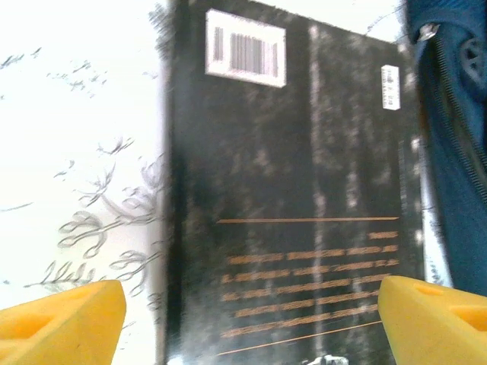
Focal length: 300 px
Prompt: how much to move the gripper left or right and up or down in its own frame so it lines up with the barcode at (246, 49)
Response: 2 mm left, 68 mm up

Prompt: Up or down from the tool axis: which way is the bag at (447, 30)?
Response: up

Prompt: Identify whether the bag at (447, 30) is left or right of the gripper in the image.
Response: right

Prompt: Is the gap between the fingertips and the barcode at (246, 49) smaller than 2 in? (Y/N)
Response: N

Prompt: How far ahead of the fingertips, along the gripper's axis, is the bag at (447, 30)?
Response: roughly 136 mm

